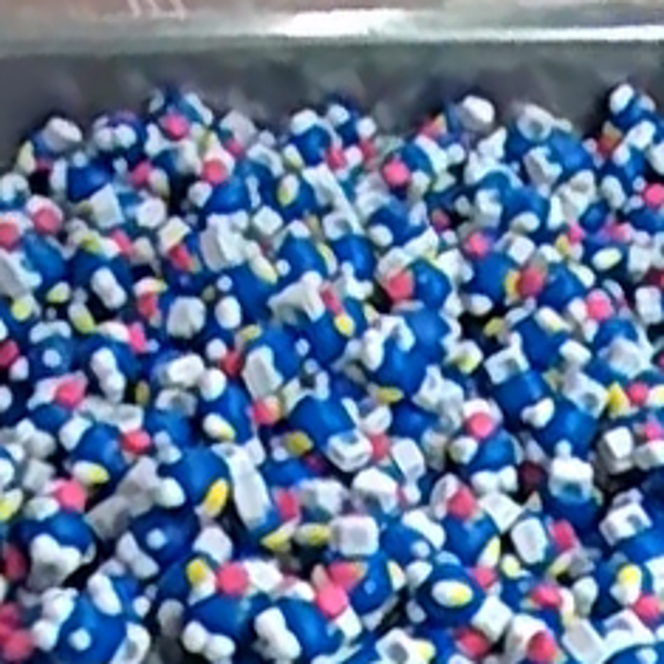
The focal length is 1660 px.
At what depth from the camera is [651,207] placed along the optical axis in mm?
438

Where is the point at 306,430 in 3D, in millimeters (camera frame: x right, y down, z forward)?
(-5, 21, 357)

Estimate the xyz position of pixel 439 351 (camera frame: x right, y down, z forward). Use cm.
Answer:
(2.5, 0.5, 37.9)

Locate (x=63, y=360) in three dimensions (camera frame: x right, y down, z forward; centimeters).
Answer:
(-5.9, 0.6, 36.6)

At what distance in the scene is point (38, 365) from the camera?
367mm

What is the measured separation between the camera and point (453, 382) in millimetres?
379

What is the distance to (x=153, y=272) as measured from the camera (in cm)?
38.1

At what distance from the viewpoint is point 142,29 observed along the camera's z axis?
0.460 metres

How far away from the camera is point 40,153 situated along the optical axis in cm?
43.6

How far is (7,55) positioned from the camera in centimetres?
44.9

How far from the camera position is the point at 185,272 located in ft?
1.230

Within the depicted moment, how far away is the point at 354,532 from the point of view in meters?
0.317
